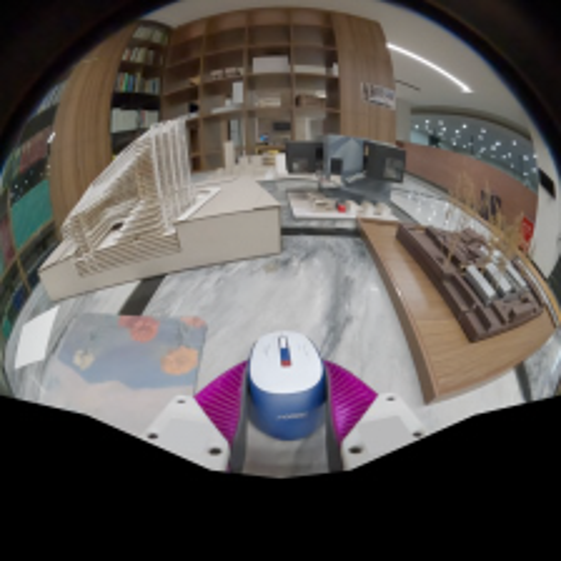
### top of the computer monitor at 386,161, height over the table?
approximately 20.4 centimeters

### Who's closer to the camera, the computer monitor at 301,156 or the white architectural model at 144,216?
the white architectural model

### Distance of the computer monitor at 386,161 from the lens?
approximately 41.7 centimeters

